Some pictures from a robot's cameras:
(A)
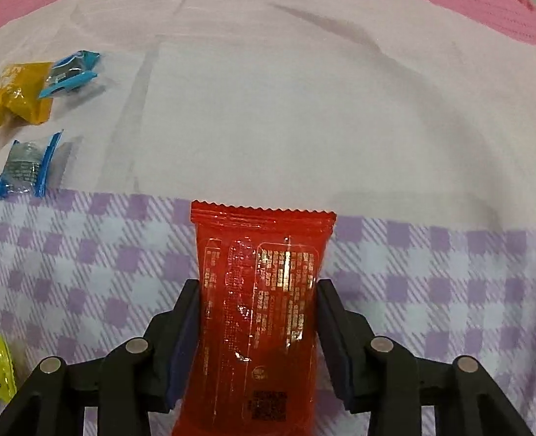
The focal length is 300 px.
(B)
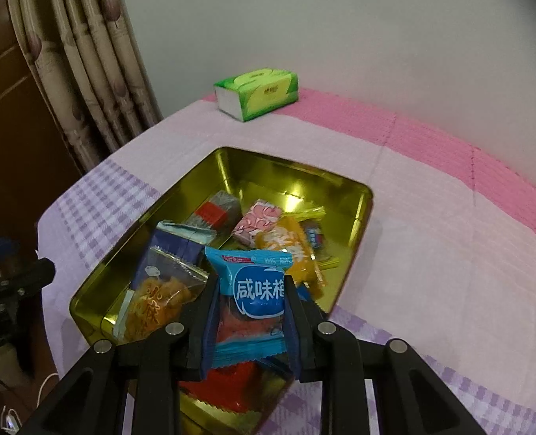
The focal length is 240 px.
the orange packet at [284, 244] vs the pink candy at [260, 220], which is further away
The pink candy
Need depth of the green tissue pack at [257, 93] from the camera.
38 centimetres
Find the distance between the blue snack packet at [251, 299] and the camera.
10 centimetres
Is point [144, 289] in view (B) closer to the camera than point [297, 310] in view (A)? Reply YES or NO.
NO
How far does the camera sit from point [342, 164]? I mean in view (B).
30 centimetres
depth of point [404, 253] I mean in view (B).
21 centimetres
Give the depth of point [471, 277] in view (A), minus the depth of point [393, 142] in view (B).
-20 centimetres
